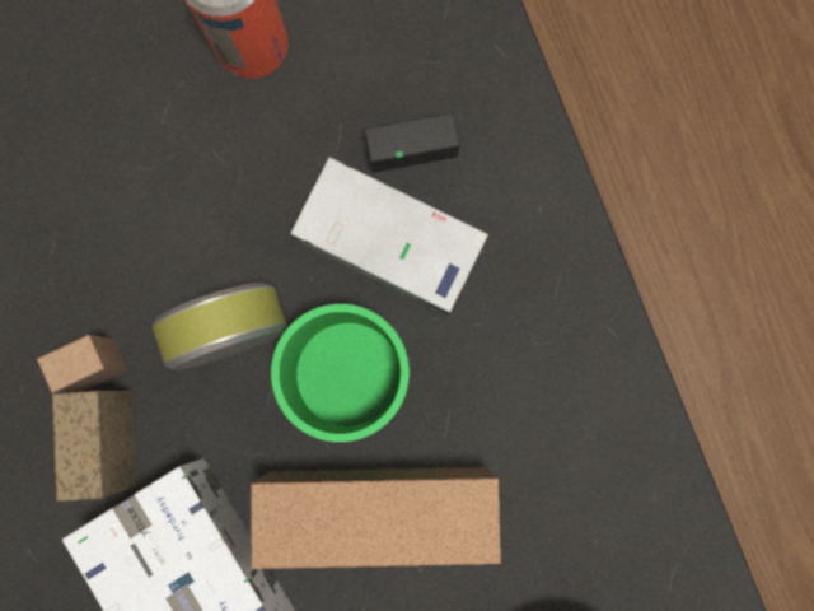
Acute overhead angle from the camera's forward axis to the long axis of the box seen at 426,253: 64 degrees
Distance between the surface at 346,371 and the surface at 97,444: 17.7 centimeters
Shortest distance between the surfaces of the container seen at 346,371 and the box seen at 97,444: 11.1 centimeters
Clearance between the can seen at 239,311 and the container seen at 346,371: 0.8 centimeters
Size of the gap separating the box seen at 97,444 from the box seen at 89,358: 0.4 centimeters
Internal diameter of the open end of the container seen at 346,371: 7.6 centimeters
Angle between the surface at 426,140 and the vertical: 90 degrees
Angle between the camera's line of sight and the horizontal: 85 degrees
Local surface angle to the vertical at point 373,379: 90 degrees
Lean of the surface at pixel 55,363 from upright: 90 degrees
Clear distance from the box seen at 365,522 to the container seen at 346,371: 2.5 centimeters
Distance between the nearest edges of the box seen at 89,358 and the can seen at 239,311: 3.6 centimeters
